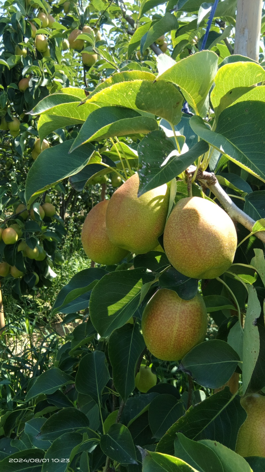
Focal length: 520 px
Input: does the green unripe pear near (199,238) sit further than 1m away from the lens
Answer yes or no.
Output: No.
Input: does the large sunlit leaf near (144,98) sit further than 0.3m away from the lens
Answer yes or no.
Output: Yes.
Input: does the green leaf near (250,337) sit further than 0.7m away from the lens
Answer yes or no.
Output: No.
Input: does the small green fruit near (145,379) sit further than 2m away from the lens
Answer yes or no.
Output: No.
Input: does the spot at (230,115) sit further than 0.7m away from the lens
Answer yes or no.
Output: No.
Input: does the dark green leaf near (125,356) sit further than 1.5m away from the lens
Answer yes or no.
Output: No.
